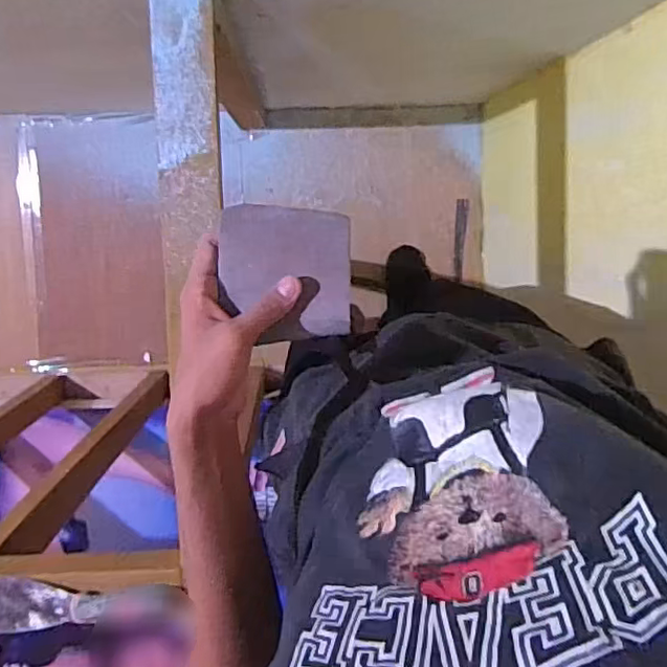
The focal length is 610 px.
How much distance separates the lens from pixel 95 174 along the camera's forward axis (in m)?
1.435

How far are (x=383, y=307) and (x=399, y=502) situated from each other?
3.760 ft

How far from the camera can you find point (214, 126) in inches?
23.02

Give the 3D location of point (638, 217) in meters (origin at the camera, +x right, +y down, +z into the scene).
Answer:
(0.401, -0.158, 0.836)

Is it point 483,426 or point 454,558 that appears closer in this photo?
point 454,558

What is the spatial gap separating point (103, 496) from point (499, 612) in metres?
1.423

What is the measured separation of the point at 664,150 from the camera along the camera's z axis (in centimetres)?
76.3

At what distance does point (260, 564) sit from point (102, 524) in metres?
1.358

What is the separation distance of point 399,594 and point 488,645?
59 mm

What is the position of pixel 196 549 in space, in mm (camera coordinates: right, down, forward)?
(-99, 152, 445)

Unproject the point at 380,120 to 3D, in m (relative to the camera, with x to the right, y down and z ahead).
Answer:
(0.110, -0.510, 1.430)

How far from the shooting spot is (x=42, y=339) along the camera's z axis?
152.7 cm

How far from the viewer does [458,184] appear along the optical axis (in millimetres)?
1491

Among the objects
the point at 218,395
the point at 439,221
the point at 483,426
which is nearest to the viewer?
the point at 483,426

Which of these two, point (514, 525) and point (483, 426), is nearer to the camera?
point (514, 525)

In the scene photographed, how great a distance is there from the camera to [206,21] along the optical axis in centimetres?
56.1

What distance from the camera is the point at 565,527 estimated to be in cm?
30.7

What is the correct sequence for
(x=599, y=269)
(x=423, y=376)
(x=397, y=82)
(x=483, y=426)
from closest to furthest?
(x=483, y=426) < (x=423, y=376) < (x=599, y=269) < (x=397, y=82)

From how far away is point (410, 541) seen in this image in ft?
1.133

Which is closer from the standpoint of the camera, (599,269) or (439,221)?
(599,269)

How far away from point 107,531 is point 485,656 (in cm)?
162.7

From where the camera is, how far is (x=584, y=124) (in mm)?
942

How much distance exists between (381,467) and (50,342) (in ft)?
4.439
